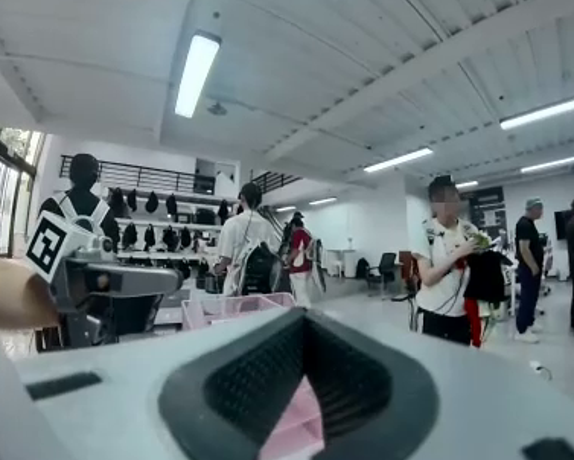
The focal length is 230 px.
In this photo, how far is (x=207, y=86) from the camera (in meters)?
2.196

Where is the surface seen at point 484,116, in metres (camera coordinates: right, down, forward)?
(2.708, -1.504, 2.260)

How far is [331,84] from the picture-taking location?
2125 mm

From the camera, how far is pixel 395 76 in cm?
178.8

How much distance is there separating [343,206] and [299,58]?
13.303 feet

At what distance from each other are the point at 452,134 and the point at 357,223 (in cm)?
291.3

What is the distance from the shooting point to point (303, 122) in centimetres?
296.9

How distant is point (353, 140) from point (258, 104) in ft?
5.635

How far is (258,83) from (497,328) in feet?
13.813

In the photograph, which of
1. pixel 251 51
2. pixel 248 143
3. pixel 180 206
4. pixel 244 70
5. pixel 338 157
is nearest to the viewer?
pixel 251 51

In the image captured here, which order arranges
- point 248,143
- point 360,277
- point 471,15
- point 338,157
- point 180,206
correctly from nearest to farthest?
point 471,15 → point 180,206 → point 248,143 → point 338,157 → point 360,277

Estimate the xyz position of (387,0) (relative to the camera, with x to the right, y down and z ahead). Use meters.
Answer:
(0.679, -1.607, 1.065)

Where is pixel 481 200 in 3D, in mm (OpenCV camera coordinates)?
(4379, -564, 4131)

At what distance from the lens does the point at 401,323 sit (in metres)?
3.083

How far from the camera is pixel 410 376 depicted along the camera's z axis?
0.222 feet

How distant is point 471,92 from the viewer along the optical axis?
186.5 centimetres

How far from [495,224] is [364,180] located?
3.210 m

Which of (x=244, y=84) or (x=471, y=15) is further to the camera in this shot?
(x=244, y=84)

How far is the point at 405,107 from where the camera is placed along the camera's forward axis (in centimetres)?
238.9

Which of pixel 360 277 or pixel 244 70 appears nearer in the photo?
pixel 244 70

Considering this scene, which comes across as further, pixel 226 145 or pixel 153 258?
pixel 226 145

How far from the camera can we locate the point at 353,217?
17.624ft

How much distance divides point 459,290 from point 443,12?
6.457 feet
